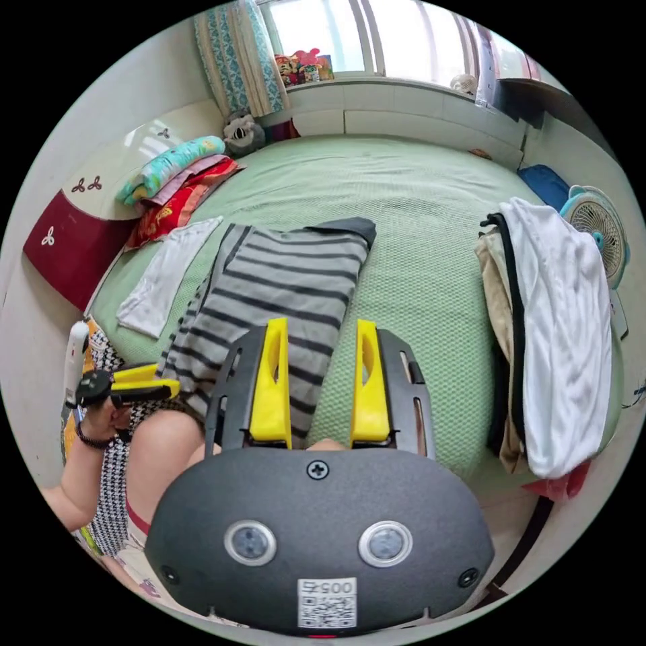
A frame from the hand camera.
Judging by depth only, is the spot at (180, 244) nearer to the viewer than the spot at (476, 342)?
no

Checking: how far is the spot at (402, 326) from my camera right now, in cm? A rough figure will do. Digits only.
27

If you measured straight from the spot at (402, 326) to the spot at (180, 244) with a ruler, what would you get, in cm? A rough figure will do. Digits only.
70

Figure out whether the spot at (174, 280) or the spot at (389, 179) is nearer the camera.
spot at (174, 280)

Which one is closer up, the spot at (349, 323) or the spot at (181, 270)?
spot at (349, 323)

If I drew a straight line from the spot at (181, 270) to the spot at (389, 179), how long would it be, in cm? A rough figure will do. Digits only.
70

